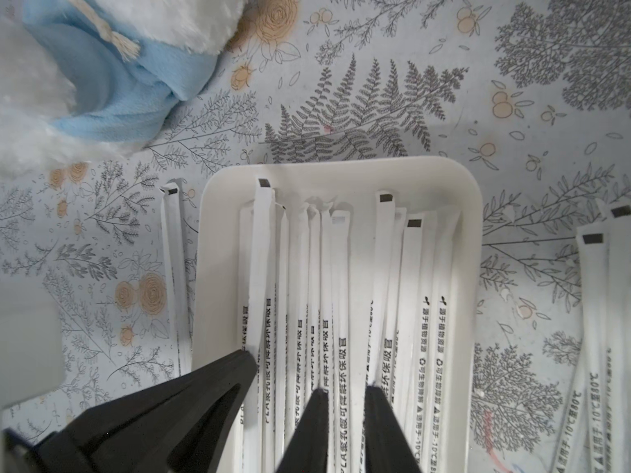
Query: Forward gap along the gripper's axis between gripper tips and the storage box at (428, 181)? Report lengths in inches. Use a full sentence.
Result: Along the gripper's pointing direction, the storage box at (428, 181) lies ahead of the fingertips by 4.2 in.
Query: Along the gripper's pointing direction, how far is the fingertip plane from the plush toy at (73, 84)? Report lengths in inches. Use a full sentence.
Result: To be level with the plush toy at (73, 84), the gripper must still advance 4.8 in.
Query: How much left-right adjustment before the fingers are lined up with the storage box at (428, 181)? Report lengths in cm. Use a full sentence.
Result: Measured sideways from the fingers, the position of the storage box at (428, 181) is 4.9 cm to the right.
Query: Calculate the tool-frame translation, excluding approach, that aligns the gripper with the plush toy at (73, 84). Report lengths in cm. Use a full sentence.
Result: Move the gripper 16.3 cm to the left and 9.5 cm up.
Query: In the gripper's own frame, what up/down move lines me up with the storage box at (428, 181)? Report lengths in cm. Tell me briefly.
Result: It's 4.5 cm up.
